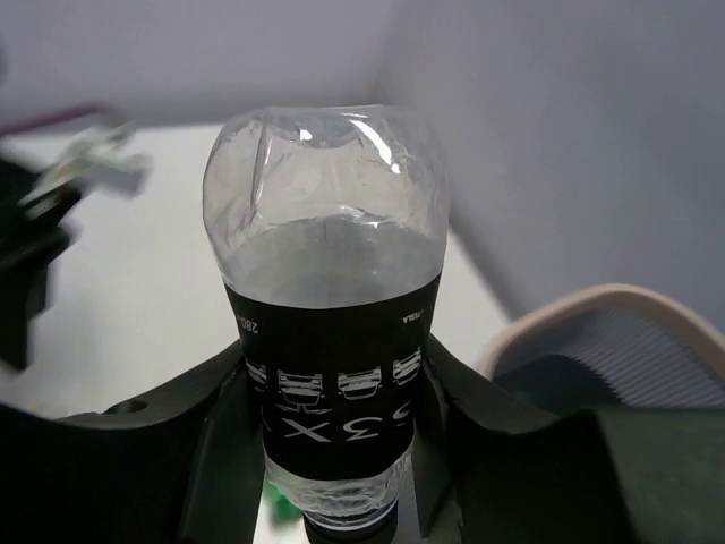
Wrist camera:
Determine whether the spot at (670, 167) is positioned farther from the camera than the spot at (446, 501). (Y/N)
Y

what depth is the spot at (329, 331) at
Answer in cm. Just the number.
9.1

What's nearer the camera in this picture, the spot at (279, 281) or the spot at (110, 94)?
spot at (279, 281)

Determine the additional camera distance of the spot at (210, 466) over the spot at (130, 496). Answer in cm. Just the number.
2.2

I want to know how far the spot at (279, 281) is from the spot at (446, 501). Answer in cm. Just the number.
5.2

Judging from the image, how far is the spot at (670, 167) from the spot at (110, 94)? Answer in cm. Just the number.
83.6

